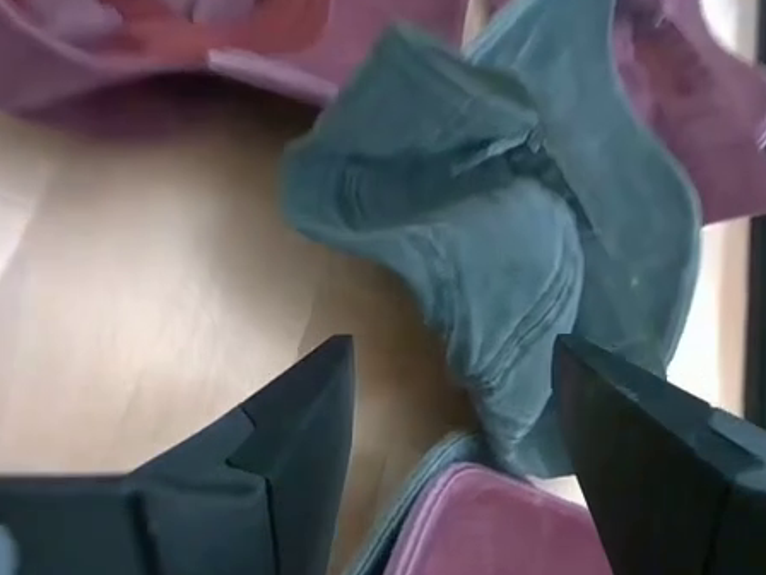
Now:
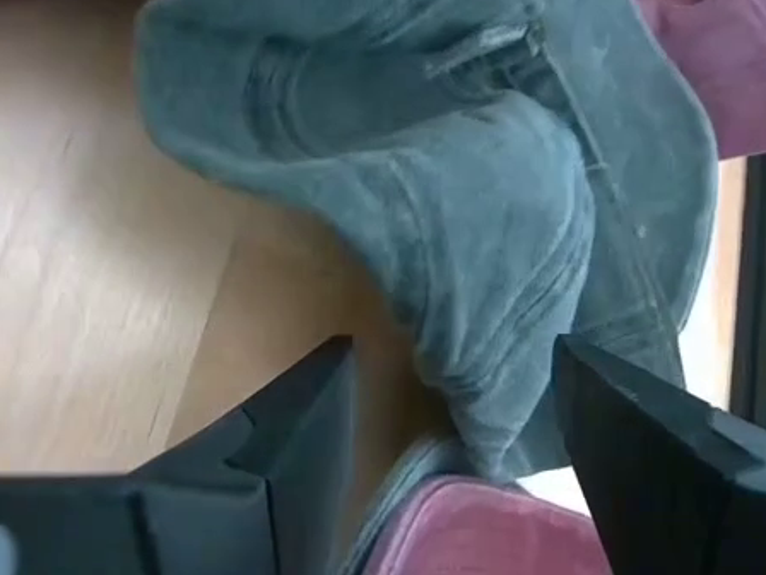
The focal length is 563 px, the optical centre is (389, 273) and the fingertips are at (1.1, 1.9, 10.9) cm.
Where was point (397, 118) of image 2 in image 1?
[432, 203]
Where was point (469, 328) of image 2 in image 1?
[483, 341]
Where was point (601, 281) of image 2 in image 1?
[597, 322]
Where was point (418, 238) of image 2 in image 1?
[445, 278]
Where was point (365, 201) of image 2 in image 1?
[411, 254]
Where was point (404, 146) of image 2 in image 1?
[435, 221]
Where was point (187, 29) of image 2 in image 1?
[308, 159]
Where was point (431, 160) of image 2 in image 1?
[453, 233]
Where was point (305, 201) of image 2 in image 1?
[374, 254]
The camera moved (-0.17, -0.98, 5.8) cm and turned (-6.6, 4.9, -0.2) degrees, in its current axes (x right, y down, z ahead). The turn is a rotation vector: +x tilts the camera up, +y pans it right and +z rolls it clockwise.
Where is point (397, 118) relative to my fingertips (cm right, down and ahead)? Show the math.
Match in image 1: (432, 203)
Lens distortion: small
With the camera's turn undone = (432, 203) rotated by (6.6, -4.9, 0.2) degrees = (384, 136)
Shift in y = 136 − 118 = 18 px
Pixels from centre = 136 − 273 = -137 px
Depth = (focal length × move down − pixels from centre × move ahead) / shift = (563 × (-0.98) − (-137) × 5.8) / 18 = (-551.74 − (-794.6)) / 18 = 242.86 / 18 = 13.5 cm
Right of the camera = (x − centre x) × depth / focal length = (397 − 389) × 13.5 / 563 = 0.2 cm
Down from the camera = (y − centre y) × depth / focal length = (118 − 273) × 13.5 / 563 = -3.7 cm
Offset = (right, down, depth) − fingertips = (0.2, -3.7, 13.5) − (1.1, 1.9, 10.9) = (-0.9, -5.6, 2.6) cm
Between the fingers? no
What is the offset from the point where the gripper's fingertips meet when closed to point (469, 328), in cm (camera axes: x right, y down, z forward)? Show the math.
Match in image 1: (483, 341)
Lens distortion: small
With the camera's turn undone = (483, 341) rotated by (6.6, -4.9, 0.2) degrees = (433, 276)
Shift in y = 276 − 328 = -52 px
Pixels from centre = 276 − 273 = 3 px
Depth = (focal length × move down − pixels from centre × move ahead) / shift = (563 × (-0.98) − 3 × 5.8) / (-52) = (-551.74 − 17.4) / (-52) = -569.14 / (-52) = 10.9 cm
Right of the camera = (x − centre x) × depth / focal length = (469 − 389) × 10.9 / 563 = 1.5 cm
Down from the camera = (y − centre y) × depth / focal length = (328 − 273) × 10.9 / 563 = 1.1 cm
Offset = (right, down, depth) − fingertips = (1.5, 1.1, 10.9) − (1.1, 1.9, 10.9) = (0.4, -0.8, 0.0) cm
Between the fingers? yes
